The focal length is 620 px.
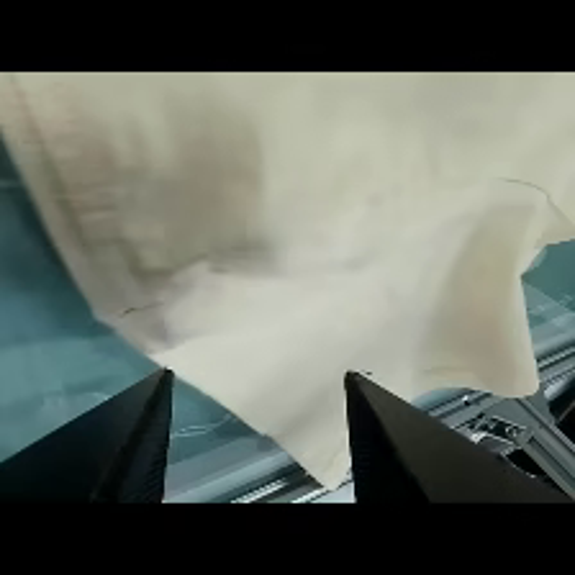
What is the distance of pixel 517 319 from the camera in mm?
285

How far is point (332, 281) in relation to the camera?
0.213 metres

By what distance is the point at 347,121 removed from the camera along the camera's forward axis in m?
0.163

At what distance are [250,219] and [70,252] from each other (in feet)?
0.162

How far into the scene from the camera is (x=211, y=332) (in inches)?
7.68

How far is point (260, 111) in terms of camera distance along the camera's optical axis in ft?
0.473

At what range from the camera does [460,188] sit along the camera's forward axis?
0.718 feet

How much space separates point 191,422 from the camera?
229mm

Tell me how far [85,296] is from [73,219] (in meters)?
0.024

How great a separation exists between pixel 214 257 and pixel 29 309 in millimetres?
50

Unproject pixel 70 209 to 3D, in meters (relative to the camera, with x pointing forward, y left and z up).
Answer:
(0.134, 0.043, 0.019)

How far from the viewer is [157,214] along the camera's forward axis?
0.487ft

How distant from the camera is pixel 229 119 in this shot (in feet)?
0.462

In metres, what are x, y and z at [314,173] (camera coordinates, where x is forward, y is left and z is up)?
(0.170, -0.013, 0.034)

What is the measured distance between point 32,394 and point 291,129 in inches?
3.90

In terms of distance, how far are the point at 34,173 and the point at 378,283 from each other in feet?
0.467

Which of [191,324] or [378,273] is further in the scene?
[378,273]

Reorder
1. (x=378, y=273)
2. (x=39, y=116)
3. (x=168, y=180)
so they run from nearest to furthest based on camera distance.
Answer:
1. (x=39, y=116)
2. (x=168, y=180)
3. (x=378, y=273)

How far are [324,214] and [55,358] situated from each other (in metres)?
0.087

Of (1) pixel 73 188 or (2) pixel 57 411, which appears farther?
(2) pixel 57 411

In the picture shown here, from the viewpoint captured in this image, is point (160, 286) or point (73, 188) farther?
point (160, 286)

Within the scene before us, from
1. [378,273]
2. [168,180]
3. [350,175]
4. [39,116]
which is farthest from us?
[378,273]

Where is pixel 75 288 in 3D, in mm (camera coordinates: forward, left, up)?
(152, 47, 2)
